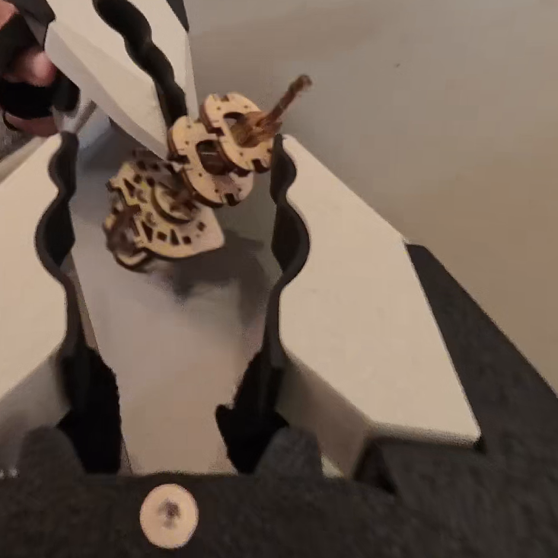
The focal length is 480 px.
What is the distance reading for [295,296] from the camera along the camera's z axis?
3.33 inches

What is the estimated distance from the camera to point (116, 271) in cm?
23.0

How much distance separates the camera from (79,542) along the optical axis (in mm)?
50

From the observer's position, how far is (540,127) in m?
0.212

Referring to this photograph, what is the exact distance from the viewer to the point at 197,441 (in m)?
0.188

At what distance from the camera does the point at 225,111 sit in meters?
0.144

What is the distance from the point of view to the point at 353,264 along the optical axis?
0.305 ft

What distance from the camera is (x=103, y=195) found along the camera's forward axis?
257mm
